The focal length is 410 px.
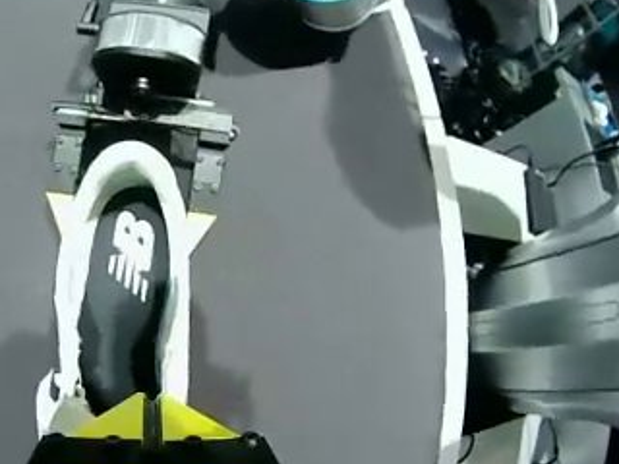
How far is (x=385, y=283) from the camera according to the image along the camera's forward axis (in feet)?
1.33

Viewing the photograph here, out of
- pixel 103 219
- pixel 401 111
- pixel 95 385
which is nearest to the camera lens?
pixel 95 385

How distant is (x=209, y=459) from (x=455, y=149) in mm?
892

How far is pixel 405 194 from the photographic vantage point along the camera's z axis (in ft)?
1.47

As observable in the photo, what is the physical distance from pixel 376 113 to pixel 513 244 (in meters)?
0.63

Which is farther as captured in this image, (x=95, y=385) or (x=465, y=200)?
(x=465, y=200)

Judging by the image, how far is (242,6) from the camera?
1.390 ft

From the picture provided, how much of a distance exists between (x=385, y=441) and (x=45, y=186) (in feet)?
1.29

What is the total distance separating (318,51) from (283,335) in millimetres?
319

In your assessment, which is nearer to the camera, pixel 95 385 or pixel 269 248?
pixel 95 385

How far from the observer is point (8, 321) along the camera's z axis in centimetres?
24.2

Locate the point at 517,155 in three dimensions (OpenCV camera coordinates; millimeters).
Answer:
(616, -212, 1057)

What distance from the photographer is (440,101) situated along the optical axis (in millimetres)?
1602

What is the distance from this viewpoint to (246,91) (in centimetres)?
39.0

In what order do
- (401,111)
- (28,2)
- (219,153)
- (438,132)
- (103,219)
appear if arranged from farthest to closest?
1. (438,132)
2. (401,111)
3. (28,2)
4. (219,153)
5. (103,219)

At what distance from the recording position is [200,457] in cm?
7.3

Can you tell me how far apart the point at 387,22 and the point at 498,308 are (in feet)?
1.64

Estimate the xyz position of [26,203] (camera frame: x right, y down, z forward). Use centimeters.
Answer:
(-22.2, -2.5, 26.9)

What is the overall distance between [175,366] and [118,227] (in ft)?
0.36

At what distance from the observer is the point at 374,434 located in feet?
1.19

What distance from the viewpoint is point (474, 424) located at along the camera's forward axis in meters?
0.76

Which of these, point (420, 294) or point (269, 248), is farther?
point (420, 294)

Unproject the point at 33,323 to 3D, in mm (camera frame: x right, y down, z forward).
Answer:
(-203, 71, 251)
